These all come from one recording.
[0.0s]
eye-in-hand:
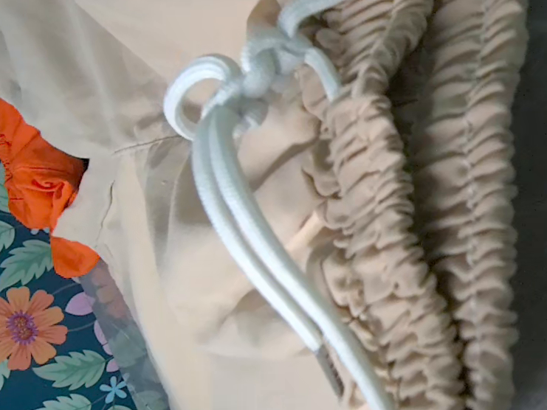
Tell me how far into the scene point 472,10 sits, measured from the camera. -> 4.0 inches
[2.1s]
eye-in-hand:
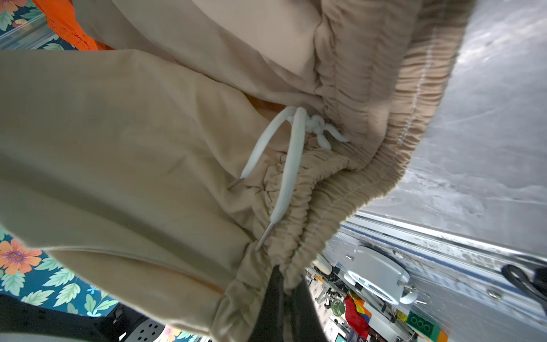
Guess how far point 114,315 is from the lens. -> 14.9 inches
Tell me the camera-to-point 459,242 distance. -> 6.6 inches
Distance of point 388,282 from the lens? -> 11.0 inches
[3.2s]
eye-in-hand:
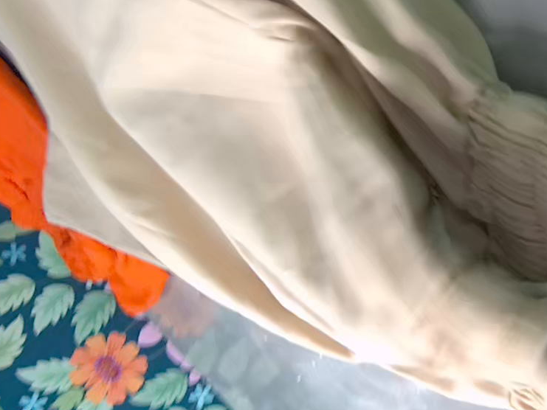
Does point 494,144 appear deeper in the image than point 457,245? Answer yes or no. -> No
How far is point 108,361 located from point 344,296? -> 31.3 inches
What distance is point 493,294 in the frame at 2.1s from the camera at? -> 7.6 inches
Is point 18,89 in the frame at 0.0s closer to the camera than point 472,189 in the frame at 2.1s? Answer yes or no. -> No
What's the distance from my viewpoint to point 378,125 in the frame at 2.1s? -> 4.2 inches
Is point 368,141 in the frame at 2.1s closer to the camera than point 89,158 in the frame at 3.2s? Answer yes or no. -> Yes
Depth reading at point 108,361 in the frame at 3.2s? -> 35.9 inches
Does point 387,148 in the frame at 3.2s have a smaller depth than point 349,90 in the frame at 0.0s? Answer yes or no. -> No
